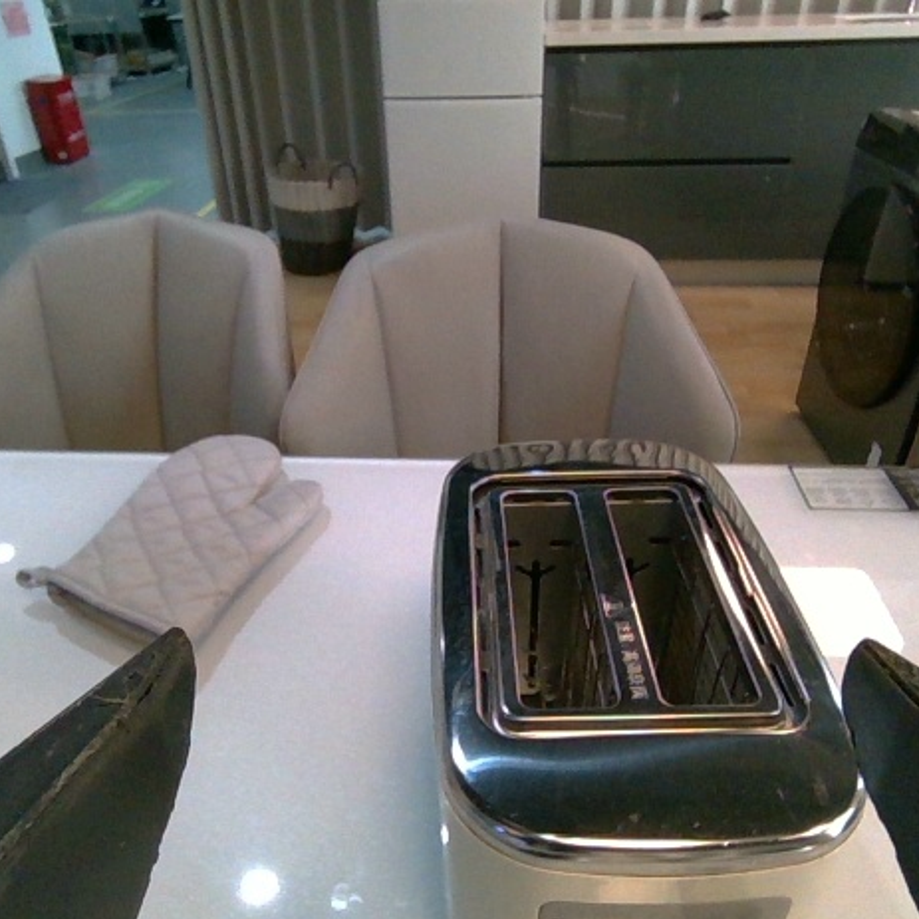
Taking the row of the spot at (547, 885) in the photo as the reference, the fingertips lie above it.
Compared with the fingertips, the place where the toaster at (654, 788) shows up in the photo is lower.
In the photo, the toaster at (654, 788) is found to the right of the gripper.
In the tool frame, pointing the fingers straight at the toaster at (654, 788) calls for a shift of 5.8 centimeters to the right and 14.8 centimeters down.
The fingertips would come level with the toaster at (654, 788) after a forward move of 10.0 centimeters.
